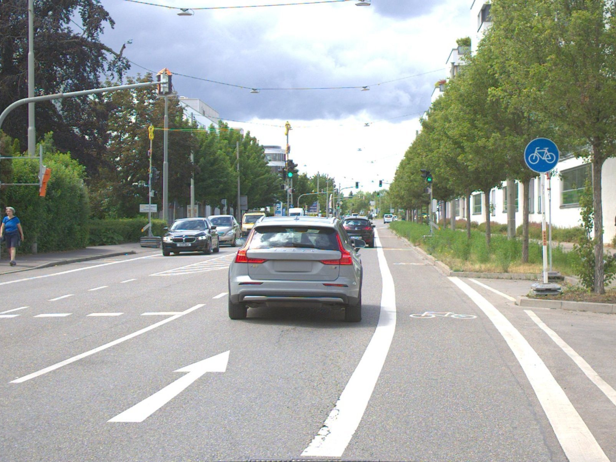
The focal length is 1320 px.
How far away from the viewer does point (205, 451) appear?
8095 millimetres

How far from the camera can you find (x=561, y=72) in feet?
68.9

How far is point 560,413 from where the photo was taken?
9879mm

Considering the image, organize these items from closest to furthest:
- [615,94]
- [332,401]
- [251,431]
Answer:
[251,431] → [332,401] → [615,94]

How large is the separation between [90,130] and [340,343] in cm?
5616

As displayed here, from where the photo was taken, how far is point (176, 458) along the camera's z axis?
7904 millimetres

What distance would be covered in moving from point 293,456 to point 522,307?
14.2 m

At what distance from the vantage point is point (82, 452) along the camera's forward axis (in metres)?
8.12

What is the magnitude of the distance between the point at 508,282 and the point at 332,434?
2128 cm

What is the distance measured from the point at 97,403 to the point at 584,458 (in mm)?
3947

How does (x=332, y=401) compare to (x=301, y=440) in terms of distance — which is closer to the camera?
(x=301, y=440)

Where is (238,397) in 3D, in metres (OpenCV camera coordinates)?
(-0.55, 1.32, 10.49)

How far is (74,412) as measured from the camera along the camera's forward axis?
32.3ft

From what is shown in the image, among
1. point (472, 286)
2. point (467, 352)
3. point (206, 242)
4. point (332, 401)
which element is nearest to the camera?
point (332, 401)

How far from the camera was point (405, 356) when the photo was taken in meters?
13.8

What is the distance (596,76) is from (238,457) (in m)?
14.6

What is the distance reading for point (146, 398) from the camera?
10.5 meters

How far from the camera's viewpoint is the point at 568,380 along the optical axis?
1190 cm

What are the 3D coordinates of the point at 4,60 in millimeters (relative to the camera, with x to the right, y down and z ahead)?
(-15087, -8408, 65436)

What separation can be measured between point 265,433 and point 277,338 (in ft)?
21.6

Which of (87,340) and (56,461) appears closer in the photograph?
(56,461)

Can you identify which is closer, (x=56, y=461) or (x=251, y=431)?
(x=56, y=461)

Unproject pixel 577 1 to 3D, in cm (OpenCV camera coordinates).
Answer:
(434, -367, 2124)
